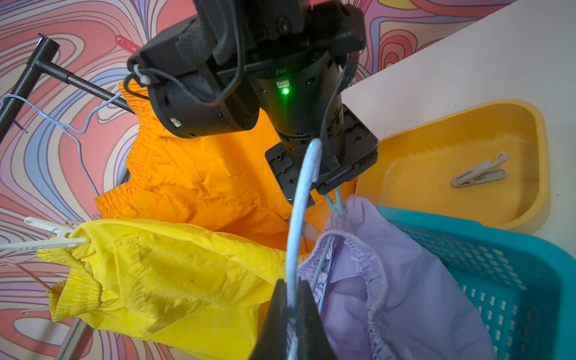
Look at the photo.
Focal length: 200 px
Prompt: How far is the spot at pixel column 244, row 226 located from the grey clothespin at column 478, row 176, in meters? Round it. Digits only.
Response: 0.42

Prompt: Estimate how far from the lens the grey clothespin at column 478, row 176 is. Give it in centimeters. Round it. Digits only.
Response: 29

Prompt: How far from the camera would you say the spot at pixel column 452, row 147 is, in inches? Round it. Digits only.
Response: 13

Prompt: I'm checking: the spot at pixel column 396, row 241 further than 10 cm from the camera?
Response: Yes.

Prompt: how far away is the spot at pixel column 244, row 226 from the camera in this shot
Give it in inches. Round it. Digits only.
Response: 18

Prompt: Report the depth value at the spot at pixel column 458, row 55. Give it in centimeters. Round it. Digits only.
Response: 41

